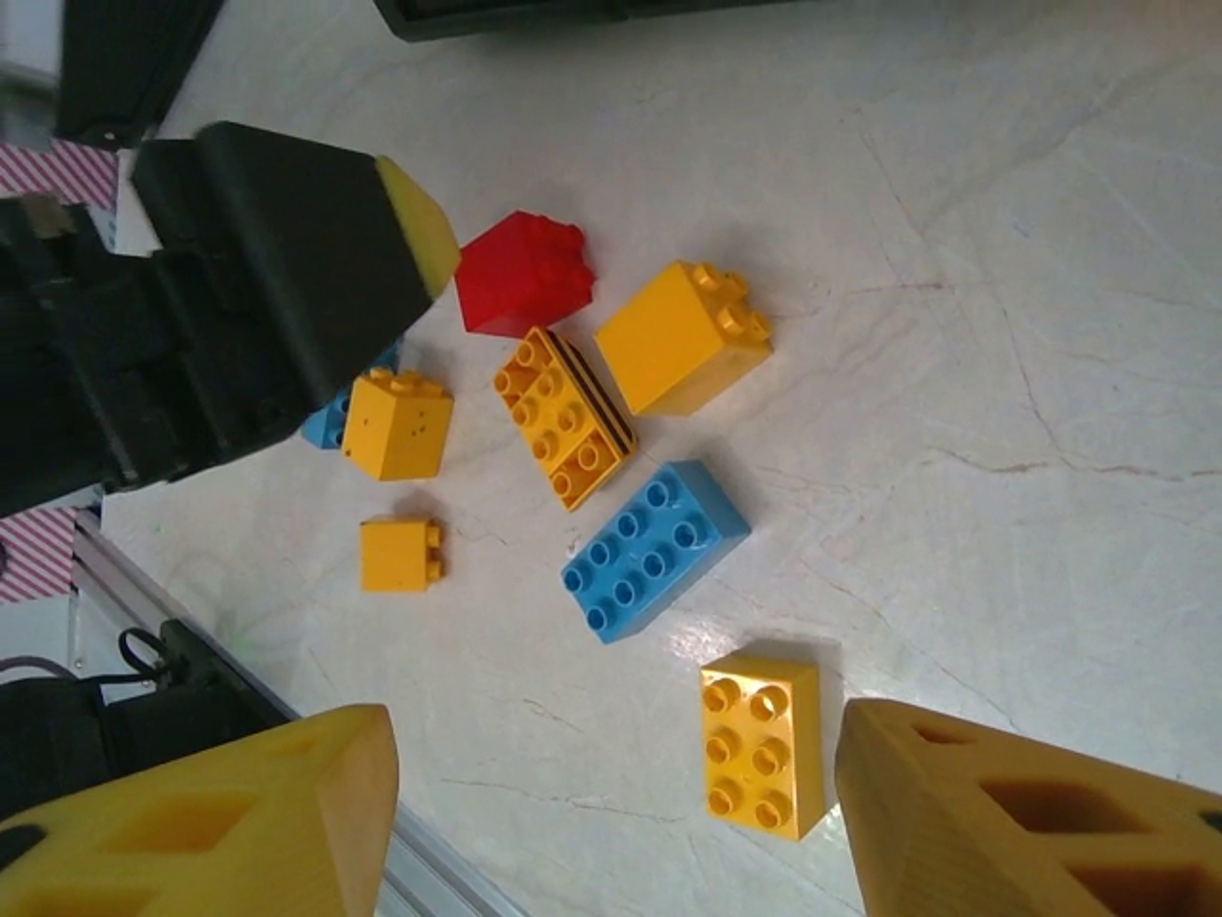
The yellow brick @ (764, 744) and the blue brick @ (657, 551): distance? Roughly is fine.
approx. 7 cm

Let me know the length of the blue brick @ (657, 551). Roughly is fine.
approx. 7 cm

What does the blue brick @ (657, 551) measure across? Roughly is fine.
approx. 3 cm

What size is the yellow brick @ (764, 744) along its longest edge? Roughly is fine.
approx. 5 cm

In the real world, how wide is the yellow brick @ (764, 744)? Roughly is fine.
approx. 4 cm

